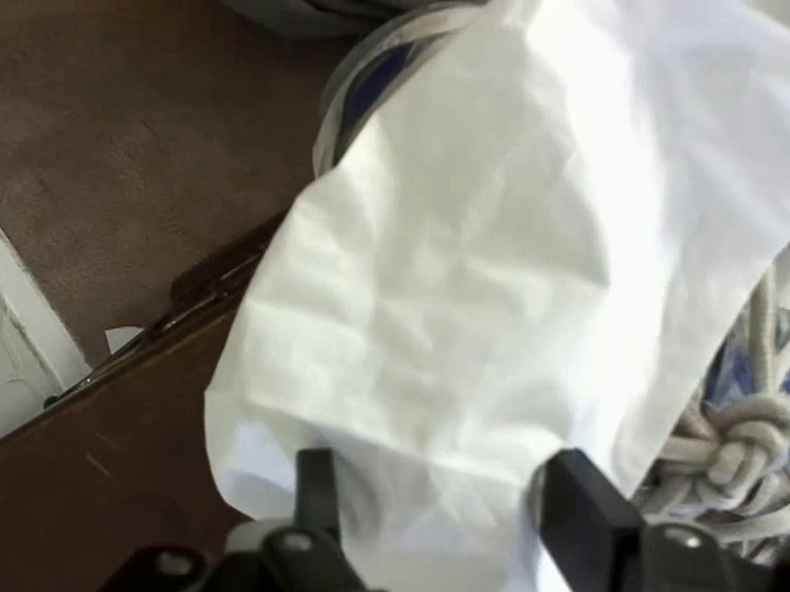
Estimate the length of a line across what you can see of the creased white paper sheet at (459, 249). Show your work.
Physical size ≈ 8.6 cm
Edge pixels: (331, 172), (691, 390)
Size in the image = sqrt((691 - 331)^2 + (390 - 172)^2) = 421 px
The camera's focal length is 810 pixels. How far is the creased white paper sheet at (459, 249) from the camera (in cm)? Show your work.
Depth = focal length * physical size / size in the image = 810 * 8.6 / 421 = 16.5 cm
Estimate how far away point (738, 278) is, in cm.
16.2
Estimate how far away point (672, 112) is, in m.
0.162
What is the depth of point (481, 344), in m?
0.155
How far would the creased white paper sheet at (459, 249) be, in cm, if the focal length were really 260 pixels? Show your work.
Depth = focal length * physical size / size in the image = 260 * 8.6 / 421 = 5.3 cm
